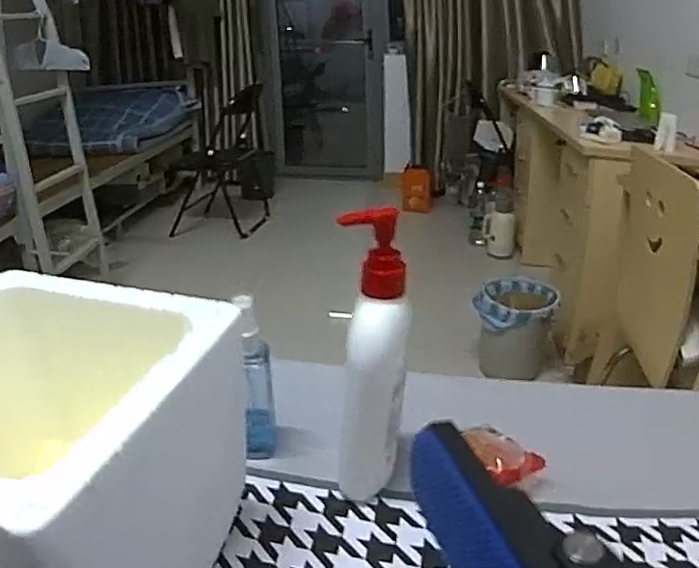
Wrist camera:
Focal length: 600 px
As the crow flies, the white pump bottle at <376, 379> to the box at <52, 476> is 0.2m.
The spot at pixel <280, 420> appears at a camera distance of 0.5m.
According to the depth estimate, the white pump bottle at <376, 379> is 0.3m from the camera.
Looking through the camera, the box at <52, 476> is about 0.2m away.
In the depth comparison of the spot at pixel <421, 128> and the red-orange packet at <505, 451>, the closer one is the red-orange packet at <505, 451>.
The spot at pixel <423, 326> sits 2.1m from the camera.
